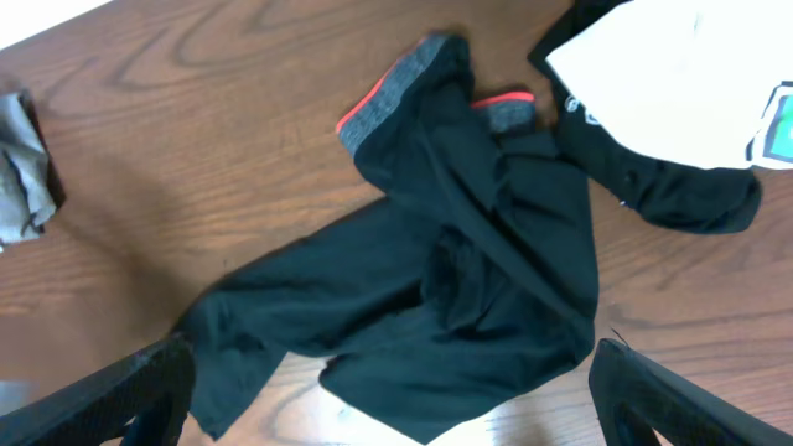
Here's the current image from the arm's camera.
How far must the end effector move forward until its tips are level with the black garment at (x=695, y=200)? Measure in mm.
Answer:
258 mm
The black garment at (x=695, y=200), left of the hand or right of it?
Answer:
right
